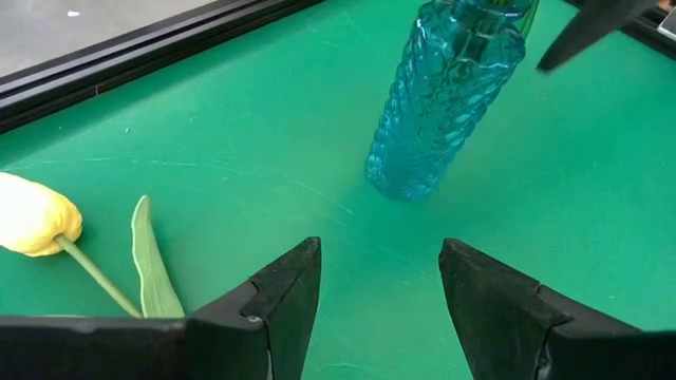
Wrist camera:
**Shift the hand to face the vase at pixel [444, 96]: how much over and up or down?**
Right: 3.8 centimetres / up: 4.3 centimetres

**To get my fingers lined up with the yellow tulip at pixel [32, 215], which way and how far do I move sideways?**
Left: 15.5 centimetres

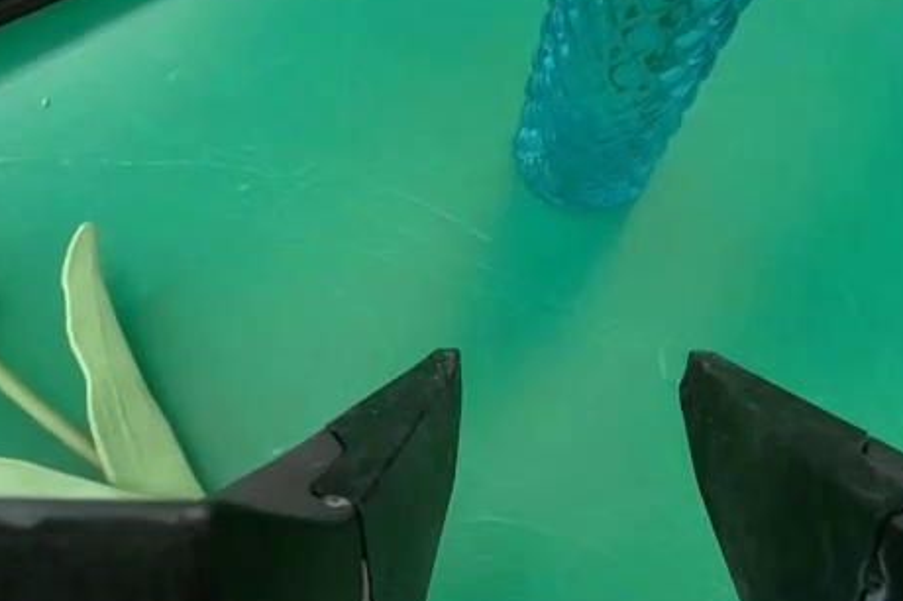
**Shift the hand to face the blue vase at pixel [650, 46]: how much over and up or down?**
Right: 2.9 centimetres / up: 5.3 centimetres

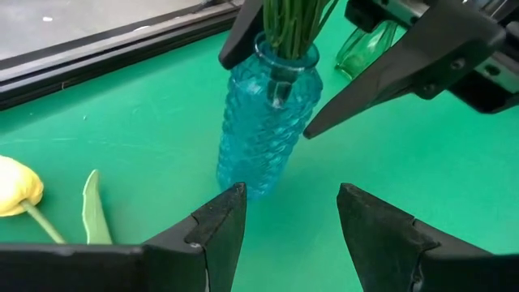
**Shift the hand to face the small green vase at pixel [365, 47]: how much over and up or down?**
Right: 12.0 centimetres / up: 6.3 centimetres

